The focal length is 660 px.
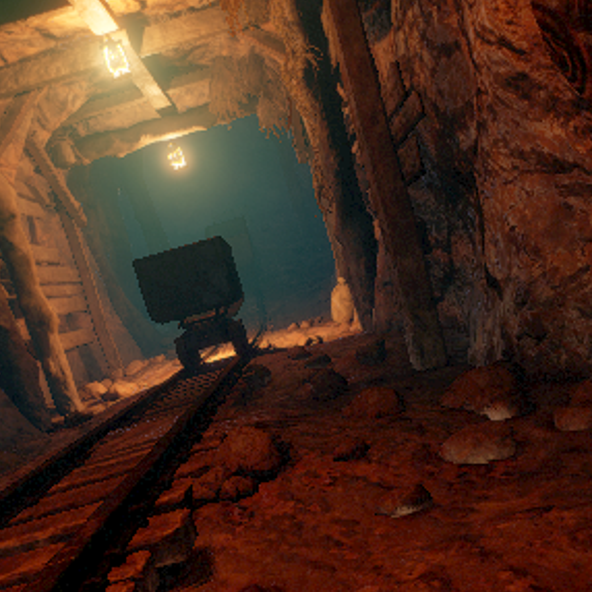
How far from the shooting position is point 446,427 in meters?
2.92

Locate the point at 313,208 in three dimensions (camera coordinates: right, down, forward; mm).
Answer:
(539, -2427, 19950)

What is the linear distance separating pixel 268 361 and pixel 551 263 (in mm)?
4074

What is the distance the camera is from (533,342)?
140 inches

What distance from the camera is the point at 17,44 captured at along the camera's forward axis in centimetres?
887

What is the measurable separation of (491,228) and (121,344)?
10.1 metres

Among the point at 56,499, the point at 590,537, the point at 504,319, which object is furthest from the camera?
the point at 504,319

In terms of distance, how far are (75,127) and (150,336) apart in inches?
180

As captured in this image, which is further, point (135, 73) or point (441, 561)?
point (135, 73)

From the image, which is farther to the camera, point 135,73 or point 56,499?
point 135,73

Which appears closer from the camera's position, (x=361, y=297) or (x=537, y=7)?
(x=537, y=7)

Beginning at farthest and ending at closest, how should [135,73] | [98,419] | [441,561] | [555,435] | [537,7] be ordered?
1. [135,73]
2. [98,419]
3. [555,435]
4. [441,561]
5. [537,7]

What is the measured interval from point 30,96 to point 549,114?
7.91 metres

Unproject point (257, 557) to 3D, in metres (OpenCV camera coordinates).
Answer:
(-0.12, 0.86, 2.07)

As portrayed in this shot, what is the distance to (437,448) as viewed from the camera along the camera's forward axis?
2690mm

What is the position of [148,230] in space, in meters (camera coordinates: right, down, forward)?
(-3.84, -1.57, 17.74)

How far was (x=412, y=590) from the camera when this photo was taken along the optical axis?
5.05 ft

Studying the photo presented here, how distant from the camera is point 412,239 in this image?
4.85 meters

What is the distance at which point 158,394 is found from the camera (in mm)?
6141

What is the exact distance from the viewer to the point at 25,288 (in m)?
8.56

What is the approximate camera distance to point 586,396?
2674 mm

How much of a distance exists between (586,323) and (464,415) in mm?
769

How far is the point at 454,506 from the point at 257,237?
18.4 metres
